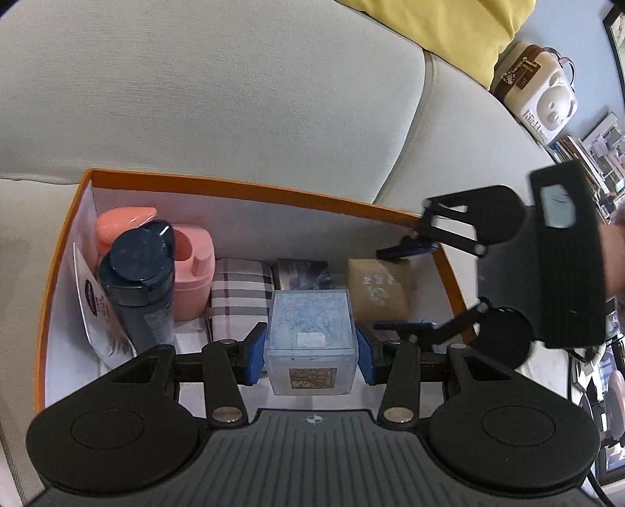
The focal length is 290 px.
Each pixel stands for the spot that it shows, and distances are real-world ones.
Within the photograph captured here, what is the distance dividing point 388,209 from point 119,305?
7.90 inches

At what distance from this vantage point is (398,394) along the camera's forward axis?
0.228ft

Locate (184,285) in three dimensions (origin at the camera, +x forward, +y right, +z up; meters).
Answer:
(0.167, -0.081, -0.013)

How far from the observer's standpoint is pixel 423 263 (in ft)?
0.821

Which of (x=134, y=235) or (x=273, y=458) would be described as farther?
(x=134, y=235)

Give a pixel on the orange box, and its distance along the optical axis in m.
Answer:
(250, 187), 0.177 m

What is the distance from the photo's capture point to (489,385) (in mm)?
64

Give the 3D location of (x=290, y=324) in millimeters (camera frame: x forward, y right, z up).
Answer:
(136, -11, -28)

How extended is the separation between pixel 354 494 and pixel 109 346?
0.144 meters

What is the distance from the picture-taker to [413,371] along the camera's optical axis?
80 millimetres

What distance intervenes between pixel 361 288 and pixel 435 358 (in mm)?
148

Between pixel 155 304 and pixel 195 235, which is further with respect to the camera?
pixel 195 235

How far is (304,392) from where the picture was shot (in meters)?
0.140

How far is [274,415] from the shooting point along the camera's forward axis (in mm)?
61

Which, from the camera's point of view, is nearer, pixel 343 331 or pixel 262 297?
pixel 343 331

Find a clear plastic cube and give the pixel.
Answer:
(311,332)

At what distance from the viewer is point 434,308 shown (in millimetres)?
236

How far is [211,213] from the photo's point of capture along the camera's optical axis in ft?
0.613

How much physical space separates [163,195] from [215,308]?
0.097 m
